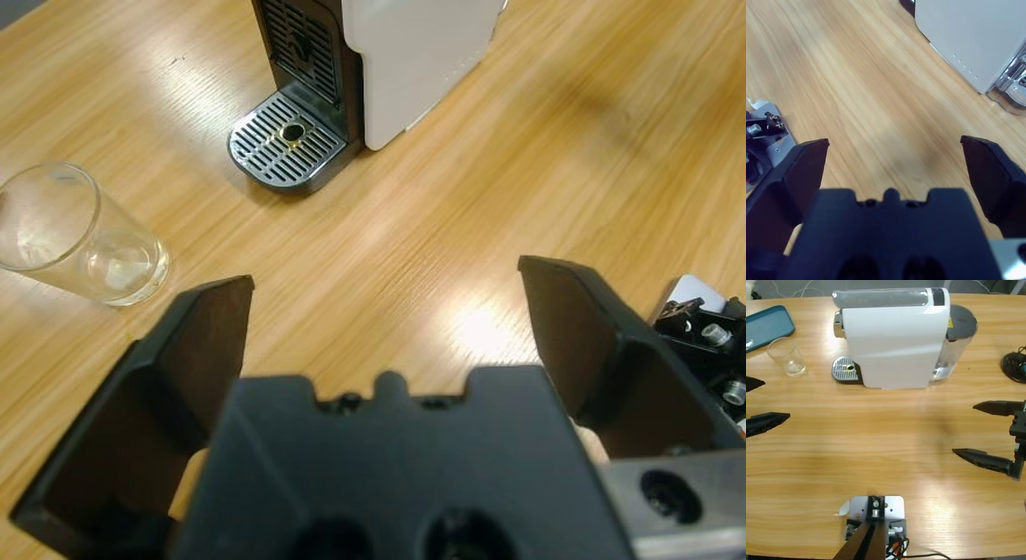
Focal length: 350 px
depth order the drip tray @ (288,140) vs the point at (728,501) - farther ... The drip tray @ (288,140)
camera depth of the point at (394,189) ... 12 inches
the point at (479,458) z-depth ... 2 inches
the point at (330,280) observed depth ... 11 inches
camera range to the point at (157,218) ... 11 inches
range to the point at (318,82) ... 10 inches
